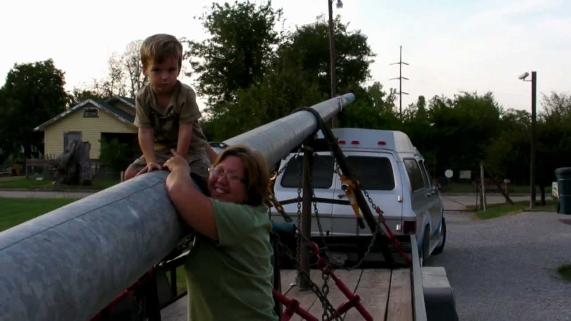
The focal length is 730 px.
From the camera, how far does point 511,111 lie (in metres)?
61.5

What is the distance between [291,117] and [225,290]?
262cm

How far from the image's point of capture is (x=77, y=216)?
1441mm

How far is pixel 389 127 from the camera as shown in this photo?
40562mm

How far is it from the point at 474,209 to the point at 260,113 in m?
9.48

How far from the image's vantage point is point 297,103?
2280 cm

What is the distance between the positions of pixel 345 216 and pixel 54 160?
130ft

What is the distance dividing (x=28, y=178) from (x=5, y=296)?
1854 inches

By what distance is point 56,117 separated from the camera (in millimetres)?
51562

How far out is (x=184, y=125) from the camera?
10.3ft

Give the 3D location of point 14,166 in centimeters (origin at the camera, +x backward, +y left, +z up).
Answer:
(-6006, 2248, -50)

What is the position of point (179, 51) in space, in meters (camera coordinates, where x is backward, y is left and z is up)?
(-2.88, 0.42, 0.43)

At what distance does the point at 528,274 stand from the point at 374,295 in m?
6.76

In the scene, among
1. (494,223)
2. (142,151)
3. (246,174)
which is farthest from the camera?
(494,223)

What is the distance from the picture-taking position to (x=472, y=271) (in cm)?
1198

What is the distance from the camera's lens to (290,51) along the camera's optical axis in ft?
122

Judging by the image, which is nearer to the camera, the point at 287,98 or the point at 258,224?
the point at 258,224

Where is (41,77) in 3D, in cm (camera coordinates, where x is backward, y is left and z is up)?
(-6694, 2254, 764)

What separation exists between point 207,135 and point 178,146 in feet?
115

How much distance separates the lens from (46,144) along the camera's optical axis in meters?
53.9

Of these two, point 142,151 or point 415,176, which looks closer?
point 142,151

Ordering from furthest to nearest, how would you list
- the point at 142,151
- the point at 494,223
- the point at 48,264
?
1. the point at 494,223
2. the point at 142,151
3. the point at 48,264

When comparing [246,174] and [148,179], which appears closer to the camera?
[148,179]
